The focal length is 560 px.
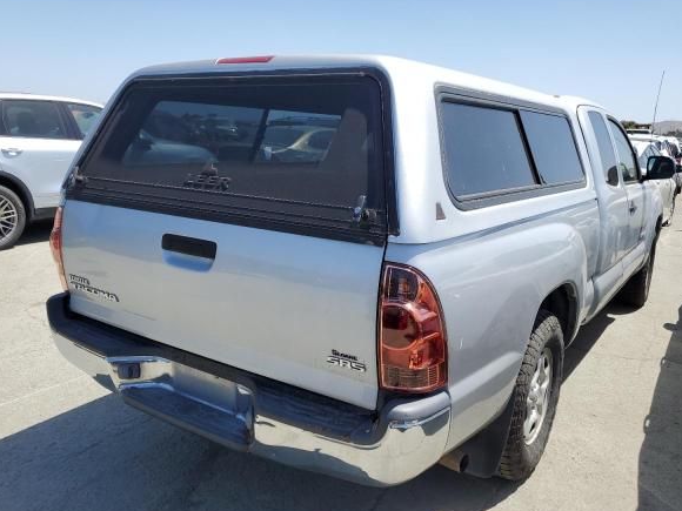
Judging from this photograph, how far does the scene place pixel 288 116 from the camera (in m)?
2.35

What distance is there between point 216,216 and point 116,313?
0.79 meters

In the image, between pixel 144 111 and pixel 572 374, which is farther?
pixel 572 374

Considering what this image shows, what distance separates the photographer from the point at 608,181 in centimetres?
391

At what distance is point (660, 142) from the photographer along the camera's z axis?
1272 centimetres

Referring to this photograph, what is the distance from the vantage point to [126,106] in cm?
281

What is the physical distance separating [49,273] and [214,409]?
479 cm

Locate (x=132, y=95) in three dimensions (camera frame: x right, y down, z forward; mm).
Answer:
(-1034, -793, 2812)

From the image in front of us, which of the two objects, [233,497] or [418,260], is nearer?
[418,260]

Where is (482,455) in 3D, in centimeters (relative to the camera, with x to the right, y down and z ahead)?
(62, 88, 244)

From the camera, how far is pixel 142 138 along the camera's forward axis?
2.74 m

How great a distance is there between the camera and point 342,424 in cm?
192

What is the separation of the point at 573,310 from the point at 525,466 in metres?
0.93

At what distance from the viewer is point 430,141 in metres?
2.00

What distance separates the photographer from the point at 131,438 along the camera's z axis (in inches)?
124

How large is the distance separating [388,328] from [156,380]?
117 cm

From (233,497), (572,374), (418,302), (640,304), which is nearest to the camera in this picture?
(418,302)

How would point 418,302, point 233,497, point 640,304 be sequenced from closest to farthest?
1. point 418,302
2. point 233,497
3. point 640,304

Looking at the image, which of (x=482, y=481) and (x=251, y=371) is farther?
(x=482, y=481)

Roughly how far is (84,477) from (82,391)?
0.97 m

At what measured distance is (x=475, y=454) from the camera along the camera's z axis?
7.99ft

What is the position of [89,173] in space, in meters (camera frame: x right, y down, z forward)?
(-1.22, -0.40, 2.75)

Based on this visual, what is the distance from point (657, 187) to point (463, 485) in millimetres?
4062
